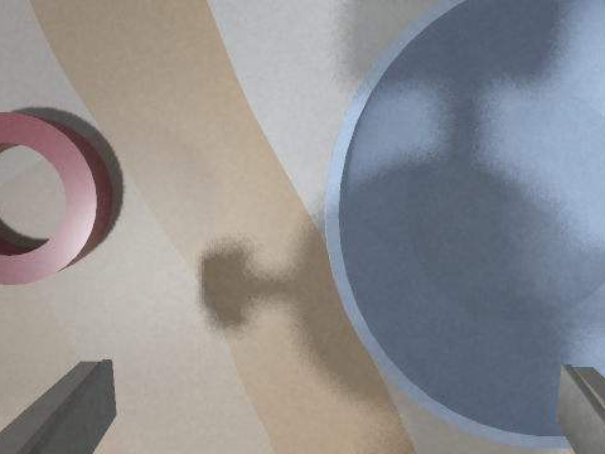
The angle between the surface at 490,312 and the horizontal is 1 degree.
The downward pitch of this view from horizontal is 84 degrees.
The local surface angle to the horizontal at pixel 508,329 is 30 degrees.
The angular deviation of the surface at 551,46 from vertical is 53 degrees.
